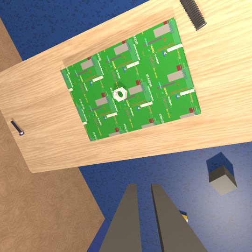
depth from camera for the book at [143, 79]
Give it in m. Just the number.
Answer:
0.302
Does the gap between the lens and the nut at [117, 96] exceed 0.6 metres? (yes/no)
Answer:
No
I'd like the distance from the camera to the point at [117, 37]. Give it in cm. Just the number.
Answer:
31.2
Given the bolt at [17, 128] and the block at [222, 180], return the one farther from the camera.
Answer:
bolt
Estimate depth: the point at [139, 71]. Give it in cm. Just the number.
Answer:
30.0
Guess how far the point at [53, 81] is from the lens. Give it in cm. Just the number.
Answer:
37.9
